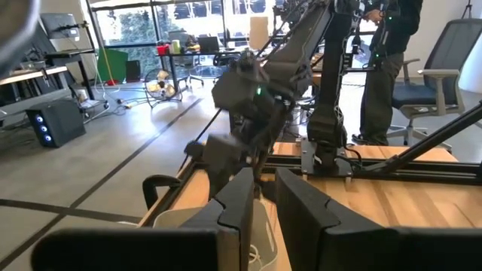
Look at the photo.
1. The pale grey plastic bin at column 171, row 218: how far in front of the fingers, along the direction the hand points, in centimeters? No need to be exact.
The pale grey plastic bin at column 171, row 218 is 26 cm ahead.
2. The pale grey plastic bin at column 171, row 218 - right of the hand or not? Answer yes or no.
no
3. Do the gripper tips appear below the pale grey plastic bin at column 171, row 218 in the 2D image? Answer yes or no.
No.
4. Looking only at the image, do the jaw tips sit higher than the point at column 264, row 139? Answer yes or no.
No.
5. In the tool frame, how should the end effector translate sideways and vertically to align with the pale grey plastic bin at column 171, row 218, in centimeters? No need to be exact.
To center the pale grey plastic bin at column 171, row 218 on the tool axis, the gripper moves 14 cm left and 23 cm down.
